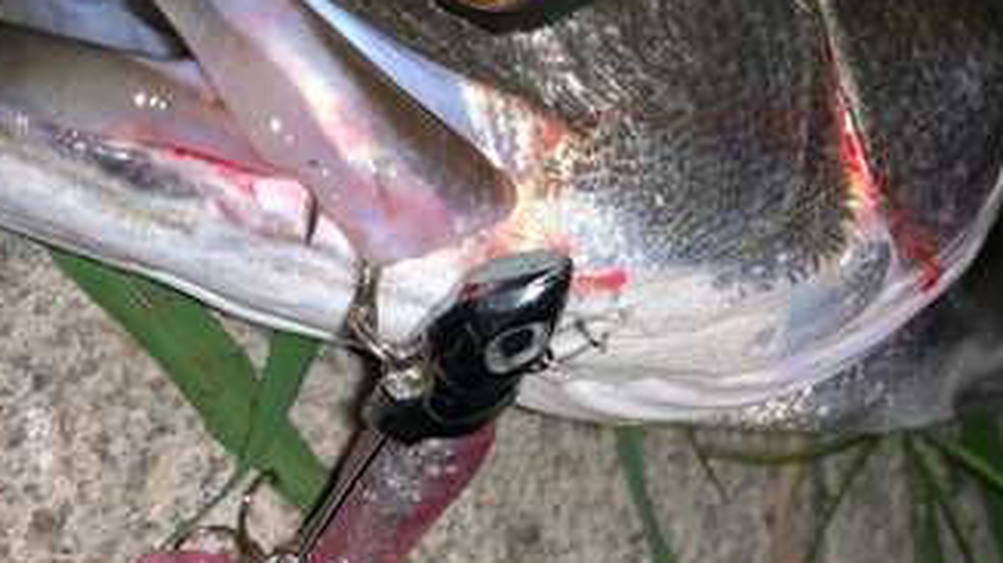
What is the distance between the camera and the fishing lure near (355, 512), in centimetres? 19.1 centimetres.
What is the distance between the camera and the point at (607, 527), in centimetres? 27.2 centimetres.
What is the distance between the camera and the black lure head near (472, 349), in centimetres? 15.8 centimetres.
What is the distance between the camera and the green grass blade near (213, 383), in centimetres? 20.8 centimetres.
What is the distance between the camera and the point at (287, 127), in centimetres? 13.7 centimetres.
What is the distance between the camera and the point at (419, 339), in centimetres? 16.1 centimetres.
